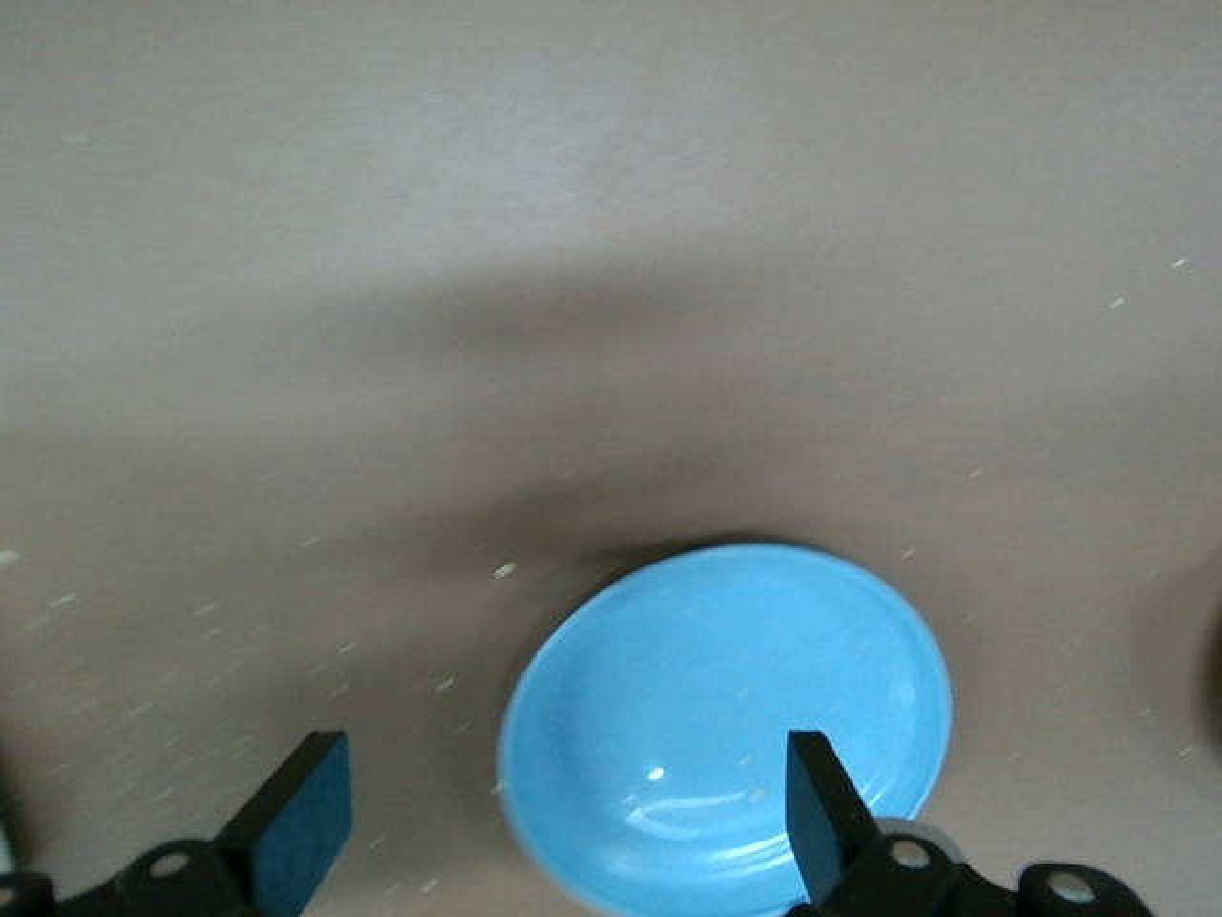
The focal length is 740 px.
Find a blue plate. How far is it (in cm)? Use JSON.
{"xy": [652, 717], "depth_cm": 33.7}
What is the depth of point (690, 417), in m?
0.303
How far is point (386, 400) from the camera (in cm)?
29.0
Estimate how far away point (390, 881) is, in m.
0.359
